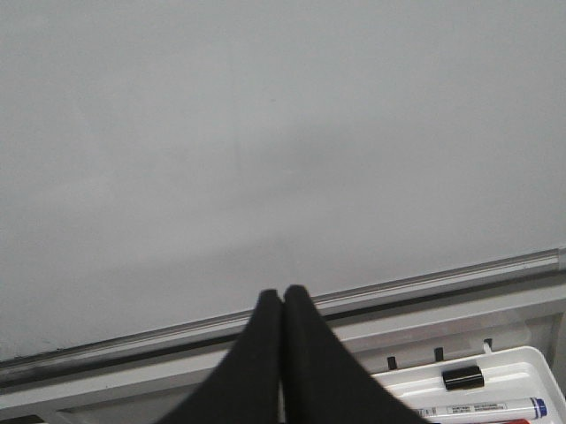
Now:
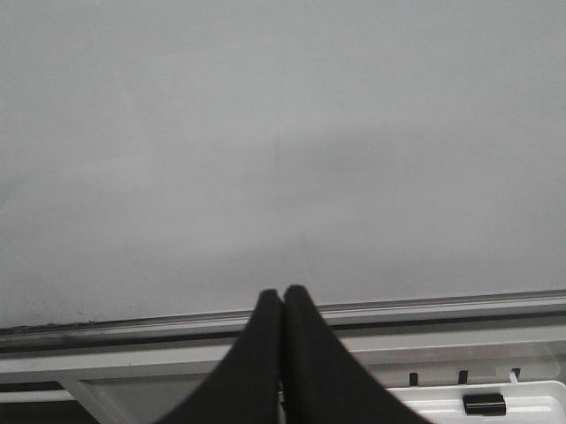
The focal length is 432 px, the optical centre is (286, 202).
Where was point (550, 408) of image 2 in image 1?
[526, 374]
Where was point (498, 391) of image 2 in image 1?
[474, 364]
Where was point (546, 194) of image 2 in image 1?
[484, 166]
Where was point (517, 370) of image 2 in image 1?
[489, 340]
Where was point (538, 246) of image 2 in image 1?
[485, 218]
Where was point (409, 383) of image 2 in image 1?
[389, 368]
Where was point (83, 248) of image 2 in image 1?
[38, 275]
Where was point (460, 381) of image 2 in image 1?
[437, 358]
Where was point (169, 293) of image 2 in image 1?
[134, 310]
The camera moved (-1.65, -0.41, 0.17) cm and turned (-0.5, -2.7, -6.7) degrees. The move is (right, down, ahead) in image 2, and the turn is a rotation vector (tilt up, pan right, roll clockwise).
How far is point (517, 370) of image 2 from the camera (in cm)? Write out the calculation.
In image 1: (489, 340)
Lens distortion: small
With the camera's turn undone = (489, 340) rotated by (0.5, 2.7, 6.7) degrees = (496, 363)
Parallax in x = 496 − 517 = -21 px
Pixels from centre = 496 − 286 = 210 px
Depth = (focal length × move right − pixels from centre × move ahead) / parallax = (432 × (-1.65) − 210 × 0.17) / (-21) = (-712.8 − 35.7) / (-21) = -748.5 / (-21) = 35.6 cm
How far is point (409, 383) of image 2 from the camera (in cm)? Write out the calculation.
In image 1: (389, 368)
Lens distortion: small
With the camera's turn undone = (389, 368) rotated by (0.5, 2.7, 6.7) degrees = (390, 378)
Parallax in x = 390 − 409 = -19 px
Pixels from centre = 390 − 286 = 104 px
Depth = (focal length × move right − pixels from centre × move ahead) / parallax = (432 × (-1.65) − 104 × 0.17) / (-19) = (-712.8 − 17.68) / (-19) = -730.48 / (-19) = 38.4 cm
